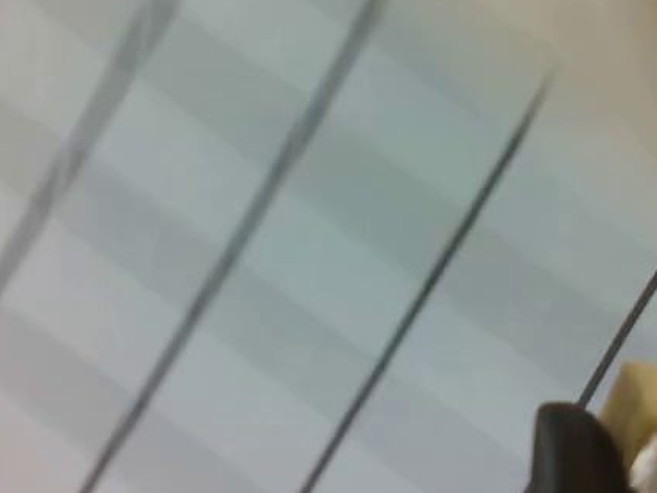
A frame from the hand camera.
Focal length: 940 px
Point (410,279) is at a depth of 26 centimeters.
Looking through the camera, point (109,406) is about 26 centimeters away.
The distance from point (393,129) to point (45,151) is 10 centimeters.
